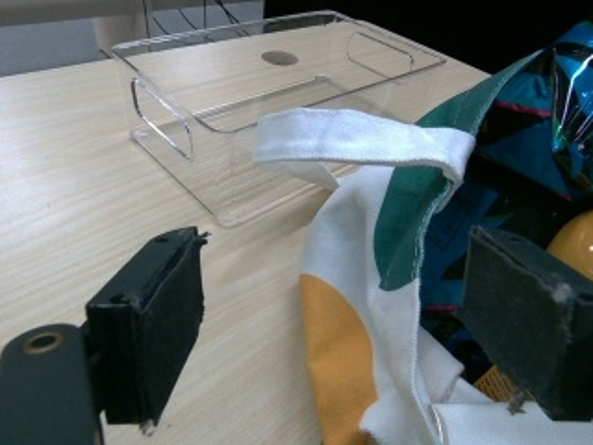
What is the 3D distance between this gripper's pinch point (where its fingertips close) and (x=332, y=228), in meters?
0.10

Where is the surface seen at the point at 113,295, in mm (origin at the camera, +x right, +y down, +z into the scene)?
(-30, 12, 66)

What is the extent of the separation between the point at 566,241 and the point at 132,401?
0.457 feet

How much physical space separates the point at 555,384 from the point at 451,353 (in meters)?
0.14

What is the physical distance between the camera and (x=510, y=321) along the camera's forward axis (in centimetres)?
7.9

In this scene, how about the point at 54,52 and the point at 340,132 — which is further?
the point at 54,52

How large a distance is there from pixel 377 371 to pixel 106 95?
0.39 meters

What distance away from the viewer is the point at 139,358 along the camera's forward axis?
6.5 centimetres

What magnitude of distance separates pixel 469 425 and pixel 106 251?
23.0 cm

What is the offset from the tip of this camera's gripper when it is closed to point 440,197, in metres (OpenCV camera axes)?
(0.042, -0.016, 0.033)

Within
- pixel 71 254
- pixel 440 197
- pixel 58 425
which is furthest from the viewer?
pixel 71 254

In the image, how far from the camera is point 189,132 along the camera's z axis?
0.26 metres

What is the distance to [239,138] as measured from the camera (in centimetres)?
24.8

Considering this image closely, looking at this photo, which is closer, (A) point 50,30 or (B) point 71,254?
(B) point 71,254

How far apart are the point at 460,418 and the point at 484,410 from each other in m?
0.01

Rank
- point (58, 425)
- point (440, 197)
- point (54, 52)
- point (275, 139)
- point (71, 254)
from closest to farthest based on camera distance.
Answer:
point (58, 425), point (440, 197), point (275, 139), point (71, 254), point (54, 52)

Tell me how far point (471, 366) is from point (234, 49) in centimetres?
35.2

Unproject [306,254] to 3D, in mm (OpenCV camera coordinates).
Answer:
(6, 17, 219)

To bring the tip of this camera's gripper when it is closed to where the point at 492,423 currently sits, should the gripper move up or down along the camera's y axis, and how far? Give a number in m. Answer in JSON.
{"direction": "down", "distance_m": 0.071}

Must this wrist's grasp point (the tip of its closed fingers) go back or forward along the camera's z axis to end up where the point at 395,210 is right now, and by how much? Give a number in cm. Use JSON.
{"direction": "forward", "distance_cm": 6.0}

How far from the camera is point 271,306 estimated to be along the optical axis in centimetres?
24.8

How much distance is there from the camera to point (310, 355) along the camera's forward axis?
0.620ft

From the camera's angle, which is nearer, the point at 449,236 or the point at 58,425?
the point at 58,425

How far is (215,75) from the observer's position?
0.41 m

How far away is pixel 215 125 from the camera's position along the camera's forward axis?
0.39 m

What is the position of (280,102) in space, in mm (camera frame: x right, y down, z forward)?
(-17, -132, 443)

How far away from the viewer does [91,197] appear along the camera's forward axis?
0.30m
